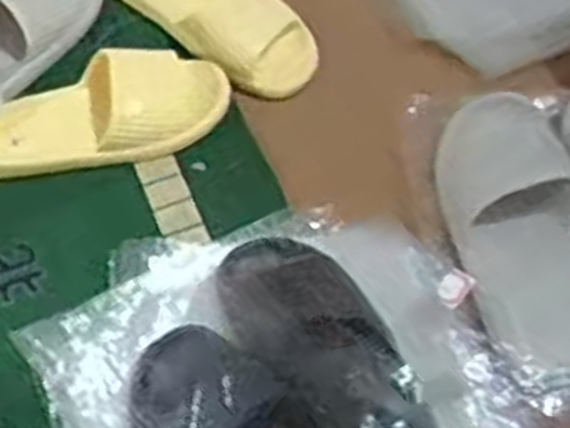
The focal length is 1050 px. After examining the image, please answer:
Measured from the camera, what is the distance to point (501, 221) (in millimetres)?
908

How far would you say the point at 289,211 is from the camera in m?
0.911

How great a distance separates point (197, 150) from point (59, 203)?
13.3cm

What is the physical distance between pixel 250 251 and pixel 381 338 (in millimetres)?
132

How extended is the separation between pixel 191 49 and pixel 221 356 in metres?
0.366

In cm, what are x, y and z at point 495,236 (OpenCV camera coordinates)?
(18.1, 1.9, 91.1)

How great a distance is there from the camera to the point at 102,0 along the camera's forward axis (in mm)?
1045

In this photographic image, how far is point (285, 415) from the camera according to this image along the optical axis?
0.743m

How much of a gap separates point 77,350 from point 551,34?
63.7 centimetres

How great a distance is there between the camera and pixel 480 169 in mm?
909

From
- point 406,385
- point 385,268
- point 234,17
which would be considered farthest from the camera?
point 234,17

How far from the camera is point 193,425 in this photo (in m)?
0.751

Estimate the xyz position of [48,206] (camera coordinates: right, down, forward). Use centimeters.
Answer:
(-21.3, -0.7, 93.8)

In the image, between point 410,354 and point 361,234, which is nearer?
point 410,354

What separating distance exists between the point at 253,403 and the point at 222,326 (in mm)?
106

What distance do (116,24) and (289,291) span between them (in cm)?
39.1

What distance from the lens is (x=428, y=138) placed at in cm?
99.2

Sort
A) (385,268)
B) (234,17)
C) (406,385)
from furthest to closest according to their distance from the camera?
(234,17)
(385,268)
(406,385)

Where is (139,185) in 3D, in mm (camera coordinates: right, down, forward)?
(-130, -25, 936)

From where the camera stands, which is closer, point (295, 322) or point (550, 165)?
point (295, 322)

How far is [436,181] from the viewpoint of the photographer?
0.922 metres

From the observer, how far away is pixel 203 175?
949 mm
